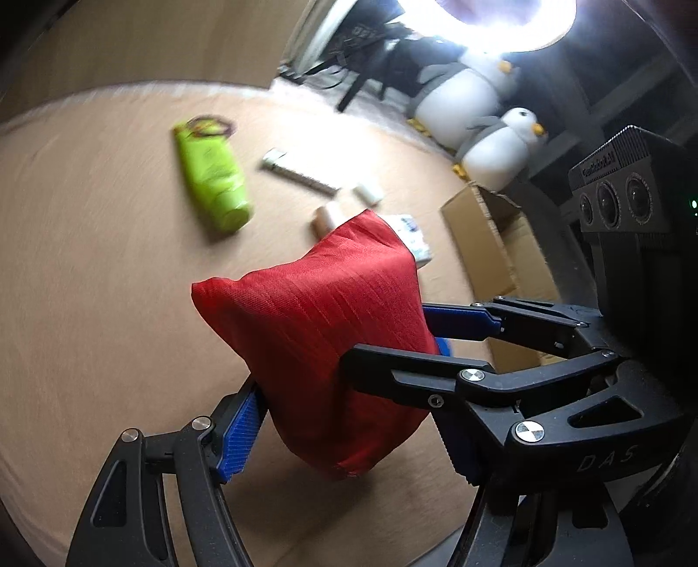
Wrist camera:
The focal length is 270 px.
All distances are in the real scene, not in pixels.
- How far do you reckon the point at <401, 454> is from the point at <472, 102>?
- 56.9 cm
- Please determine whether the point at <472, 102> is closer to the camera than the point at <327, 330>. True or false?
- False
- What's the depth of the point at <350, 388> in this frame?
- 10.1 cm
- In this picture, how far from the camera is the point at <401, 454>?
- 18.4 cm
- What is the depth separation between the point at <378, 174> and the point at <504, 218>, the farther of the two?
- 9.0 cm
